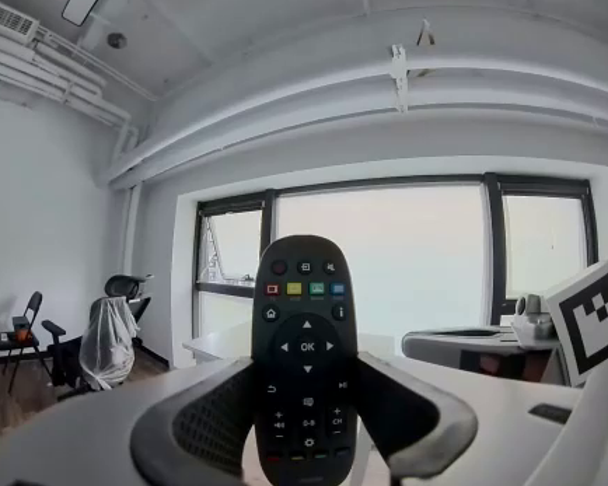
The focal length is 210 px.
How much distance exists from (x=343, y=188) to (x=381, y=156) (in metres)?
0.429

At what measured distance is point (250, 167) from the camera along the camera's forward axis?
5.075 feet

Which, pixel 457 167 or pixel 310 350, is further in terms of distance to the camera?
pixel 457 167

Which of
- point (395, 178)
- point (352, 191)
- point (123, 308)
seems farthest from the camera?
point (352, 191)

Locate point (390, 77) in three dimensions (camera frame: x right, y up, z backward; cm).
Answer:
(41.7, 81.4, -85.2)

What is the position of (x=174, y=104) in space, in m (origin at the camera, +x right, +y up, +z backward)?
(-1.497, 1.635, -2.007)

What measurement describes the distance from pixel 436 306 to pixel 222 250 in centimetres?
198.9

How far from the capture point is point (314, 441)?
8.6 cm

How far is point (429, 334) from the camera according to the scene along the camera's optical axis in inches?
6.71

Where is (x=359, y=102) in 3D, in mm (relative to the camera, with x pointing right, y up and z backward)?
(286, 734, -982)

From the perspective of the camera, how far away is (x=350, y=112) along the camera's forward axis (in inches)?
41.92

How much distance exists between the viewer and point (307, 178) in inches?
59.89

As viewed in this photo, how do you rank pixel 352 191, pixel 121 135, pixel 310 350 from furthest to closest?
pixel 121 135, pixel 352 191, pixel 310 350

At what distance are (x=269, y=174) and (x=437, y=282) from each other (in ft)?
4.529

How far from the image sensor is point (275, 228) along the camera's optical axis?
175.6 cm

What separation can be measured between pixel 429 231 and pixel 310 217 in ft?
2.929

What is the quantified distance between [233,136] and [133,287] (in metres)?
1.151

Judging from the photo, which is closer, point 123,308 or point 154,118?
point 123,308

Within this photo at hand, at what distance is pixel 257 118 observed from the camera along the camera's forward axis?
115.3 cm

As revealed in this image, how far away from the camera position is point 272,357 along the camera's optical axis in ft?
0.308

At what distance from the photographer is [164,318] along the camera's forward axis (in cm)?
178.3

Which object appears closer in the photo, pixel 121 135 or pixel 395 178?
pixel 395 178

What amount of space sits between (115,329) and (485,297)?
7.651 feet
